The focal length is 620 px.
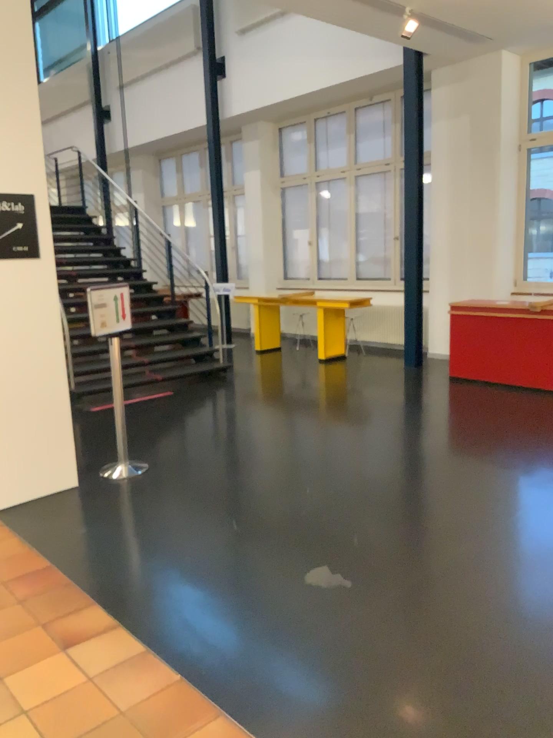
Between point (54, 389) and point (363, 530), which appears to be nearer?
point (363, 530)

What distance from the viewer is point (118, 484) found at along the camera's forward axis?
4.20 m

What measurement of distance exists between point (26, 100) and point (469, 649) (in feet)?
12.7

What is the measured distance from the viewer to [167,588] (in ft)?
9.55

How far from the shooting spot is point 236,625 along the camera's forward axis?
2.60 metres

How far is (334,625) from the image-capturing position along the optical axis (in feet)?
8.44

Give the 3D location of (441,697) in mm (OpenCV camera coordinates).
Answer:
(573, 1166, 2141)

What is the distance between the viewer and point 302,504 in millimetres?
3809

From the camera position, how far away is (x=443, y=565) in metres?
3.02

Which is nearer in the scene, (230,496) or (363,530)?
(363,530)

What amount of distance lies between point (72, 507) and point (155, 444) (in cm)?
115

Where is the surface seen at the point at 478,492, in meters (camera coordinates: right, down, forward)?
(1.27, 0.82, 3.86)

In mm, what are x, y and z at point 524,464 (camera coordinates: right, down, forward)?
(1739, 721, 4316)

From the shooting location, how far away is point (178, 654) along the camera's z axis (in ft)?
7.96

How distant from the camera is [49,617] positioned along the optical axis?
2715mm

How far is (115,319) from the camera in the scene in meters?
4.45

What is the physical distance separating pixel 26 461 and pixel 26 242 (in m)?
1.42

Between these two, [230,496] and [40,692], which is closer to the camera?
[40,692]

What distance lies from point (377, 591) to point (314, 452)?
1898 millimetres

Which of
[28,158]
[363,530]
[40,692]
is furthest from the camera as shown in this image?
[28,158]

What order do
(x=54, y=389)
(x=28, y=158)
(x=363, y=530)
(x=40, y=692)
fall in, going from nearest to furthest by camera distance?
(x=40, y=692) → (x=363, y=530) → (x=28, y=158) → (x=54, y=389)

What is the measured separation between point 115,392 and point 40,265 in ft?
3.20

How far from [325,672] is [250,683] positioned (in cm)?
28
